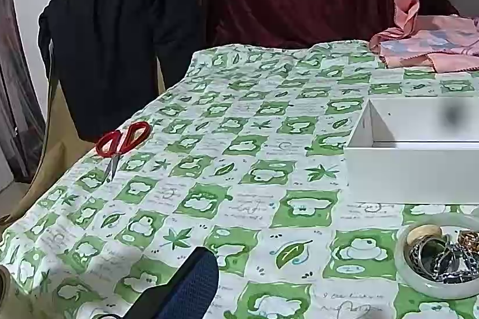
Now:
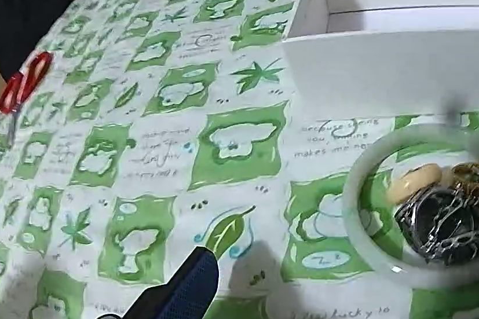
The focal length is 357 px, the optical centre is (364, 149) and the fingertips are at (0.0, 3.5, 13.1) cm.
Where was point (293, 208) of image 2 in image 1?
[336, 243]
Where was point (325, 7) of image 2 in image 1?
[371, 136]
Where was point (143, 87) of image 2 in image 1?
[239, 167]
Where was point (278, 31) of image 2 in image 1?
[338, 148]
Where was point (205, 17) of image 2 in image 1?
[286, 130]
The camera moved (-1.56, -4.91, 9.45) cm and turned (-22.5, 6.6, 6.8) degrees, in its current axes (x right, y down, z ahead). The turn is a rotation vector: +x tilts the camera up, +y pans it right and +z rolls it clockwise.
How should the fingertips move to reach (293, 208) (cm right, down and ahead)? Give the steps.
In image 1: (336, 243)
Lens distortion: small
Corrected for the turn = (336, 243) rotated by (22.5, -6.6, -6.8) degrees = (298, 106)
Parallax in y = 106 - 208 = -102 px
Pixels from centre = 106 - 149 = -43 px
Depth = (focal length * move down - pixels from centre * move ahead) / parallax = (357 * (-4.91) - (-43) * 9.45) / (-102) = (-1752.87 - (-406.35)) / (-102) = -1346.52 / (-102) = 13.2 cm
Right of the camera = (x - centre x) * depth / focal length = (293 - 364) * 13.2 / 357 = -2.6 cm
Down from the camera = (y - centre y) * depth / focal length = (208 - 149) * 13.2 / 357 = 2.2 cm
From the fingertips = (right, down, depth) - fingertips = (-2.6, 2.2, 13.2) - (0.0, 3.5, 13.1) = (-2.6, -1.3, 0.1) cm
Is that point where the fingertips would close? maybe
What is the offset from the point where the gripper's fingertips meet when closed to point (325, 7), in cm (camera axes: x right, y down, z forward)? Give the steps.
In image 1: (371, 136)
Lens distortion: too large to triangulate
Depth ≈ 20.0 cm
Right of the camera ≈ -2.3 cm
Down from the camera ≈ -8.4 cm
From the fingertips = (right, down, depth) - fingertips = (-2.3, -8.4, 20.0) - (0.0, 3.5, 13.1) = (-2.3, -11.9, 6.9) cm
Is that point where the fingertips would close? no
